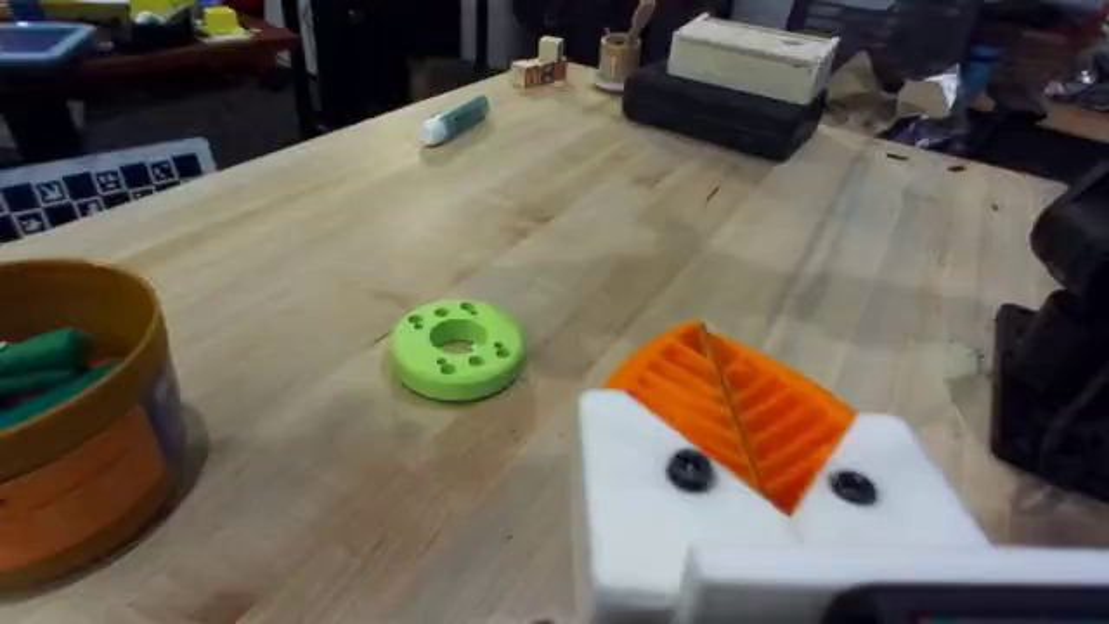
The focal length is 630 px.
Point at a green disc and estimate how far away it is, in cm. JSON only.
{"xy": [456, 337], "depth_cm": 43.9}
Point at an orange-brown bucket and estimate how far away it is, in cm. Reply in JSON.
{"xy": [90, 458], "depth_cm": 26.2}
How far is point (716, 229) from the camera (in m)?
0.62
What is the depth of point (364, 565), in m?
0.31
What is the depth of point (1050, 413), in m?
0.41
